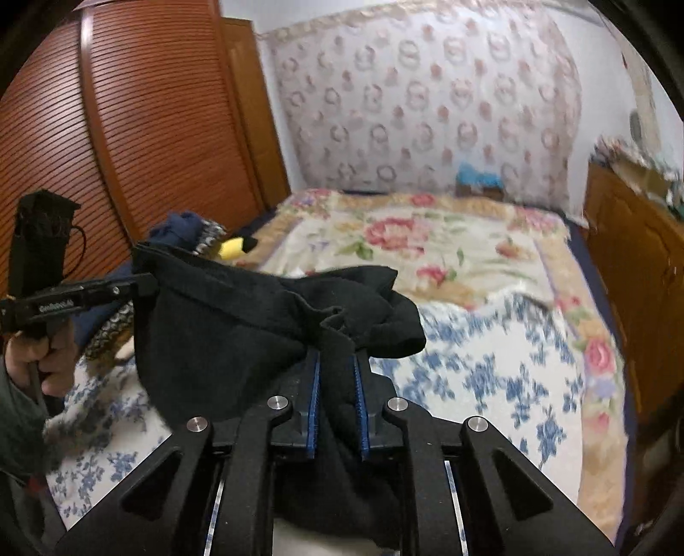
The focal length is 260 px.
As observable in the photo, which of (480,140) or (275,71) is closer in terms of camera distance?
(480,140)

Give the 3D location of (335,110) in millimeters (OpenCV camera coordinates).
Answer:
(4, -1280, 1657)

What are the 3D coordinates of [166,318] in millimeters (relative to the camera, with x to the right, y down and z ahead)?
(-127, 26, 168)

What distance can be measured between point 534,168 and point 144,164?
2.122m

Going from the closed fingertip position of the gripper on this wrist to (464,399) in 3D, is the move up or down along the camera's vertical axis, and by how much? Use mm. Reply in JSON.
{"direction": "down", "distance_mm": 58}

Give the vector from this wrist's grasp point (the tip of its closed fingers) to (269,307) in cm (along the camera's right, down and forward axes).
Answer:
(-3.6, -2.4, 0.7)

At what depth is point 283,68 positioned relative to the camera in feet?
5.059

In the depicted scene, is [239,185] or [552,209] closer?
[239,185]

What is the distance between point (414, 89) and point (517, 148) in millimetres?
782

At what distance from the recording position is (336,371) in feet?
0.335

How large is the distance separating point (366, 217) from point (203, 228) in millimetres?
842

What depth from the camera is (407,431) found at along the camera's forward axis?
2.45 inches

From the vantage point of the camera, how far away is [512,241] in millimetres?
802

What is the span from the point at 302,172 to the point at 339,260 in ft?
5.081

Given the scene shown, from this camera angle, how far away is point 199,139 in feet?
2.913

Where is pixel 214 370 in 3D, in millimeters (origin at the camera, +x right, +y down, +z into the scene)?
(-72, 52, 140)

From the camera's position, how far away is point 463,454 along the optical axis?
56 mm

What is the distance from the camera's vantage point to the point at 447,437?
62 mm

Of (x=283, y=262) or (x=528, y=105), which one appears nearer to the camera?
(x=283, y=262)

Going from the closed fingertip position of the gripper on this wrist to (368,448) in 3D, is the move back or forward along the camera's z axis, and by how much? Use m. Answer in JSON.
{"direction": "back", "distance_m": 0.068}

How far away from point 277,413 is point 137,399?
0.289 meters

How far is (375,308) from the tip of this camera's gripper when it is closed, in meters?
0.031

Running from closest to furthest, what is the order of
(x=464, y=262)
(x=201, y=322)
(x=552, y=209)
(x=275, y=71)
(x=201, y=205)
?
(x=201, y=322) → (x=464, y=262) → (x=201, y=205) → (x=552, y=209) → (x=275, y=71)

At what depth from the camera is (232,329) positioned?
0.466 ft

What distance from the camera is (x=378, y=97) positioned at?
147.9cm

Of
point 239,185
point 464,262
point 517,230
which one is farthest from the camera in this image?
point 239,185

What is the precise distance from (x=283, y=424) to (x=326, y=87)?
209.7cm
